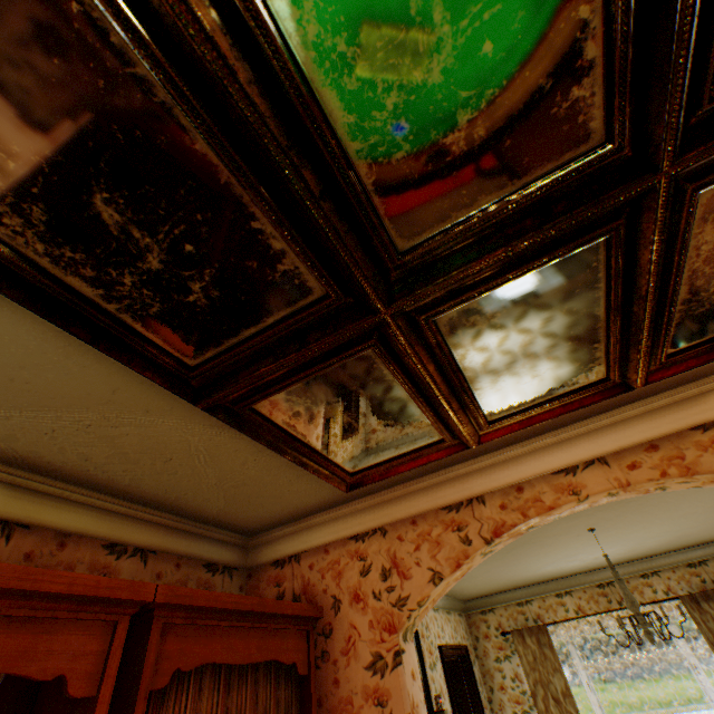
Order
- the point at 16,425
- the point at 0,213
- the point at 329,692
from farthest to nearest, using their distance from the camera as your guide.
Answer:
the point at 329,692 > the point at 16,425 > the point at 0,213

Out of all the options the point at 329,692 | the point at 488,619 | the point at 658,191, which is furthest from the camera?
the point at 488,619

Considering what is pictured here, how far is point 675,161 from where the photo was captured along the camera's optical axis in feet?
3.63

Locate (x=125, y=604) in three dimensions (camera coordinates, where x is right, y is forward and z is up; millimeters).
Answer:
(-986, 1521, -1052)

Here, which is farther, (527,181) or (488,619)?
(488,619)

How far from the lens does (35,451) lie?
1.87 m

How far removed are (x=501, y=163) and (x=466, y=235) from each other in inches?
9.2

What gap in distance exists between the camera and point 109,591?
1.46 meters

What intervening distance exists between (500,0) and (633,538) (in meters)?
7.19

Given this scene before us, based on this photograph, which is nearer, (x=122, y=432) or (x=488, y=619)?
(x=122, y=432)

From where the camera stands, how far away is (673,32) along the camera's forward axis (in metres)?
0.87

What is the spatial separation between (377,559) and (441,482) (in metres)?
0.74

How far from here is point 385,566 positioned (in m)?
2.61

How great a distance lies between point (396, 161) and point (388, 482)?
2.32 metres

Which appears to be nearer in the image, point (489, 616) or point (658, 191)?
point (658, 191)

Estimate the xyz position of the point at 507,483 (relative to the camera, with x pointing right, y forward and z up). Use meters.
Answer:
(1.04, 2.48, -0.88)

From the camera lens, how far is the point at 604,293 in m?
1.56

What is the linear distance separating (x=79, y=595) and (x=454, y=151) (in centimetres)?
207

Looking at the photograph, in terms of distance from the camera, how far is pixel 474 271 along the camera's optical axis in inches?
51.8

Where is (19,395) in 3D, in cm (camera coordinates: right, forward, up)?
(-148, 156, -17)

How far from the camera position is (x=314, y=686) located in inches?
89.5

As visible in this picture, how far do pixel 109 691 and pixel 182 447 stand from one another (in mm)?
1014

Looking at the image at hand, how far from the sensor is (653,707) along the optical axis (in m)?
50.3
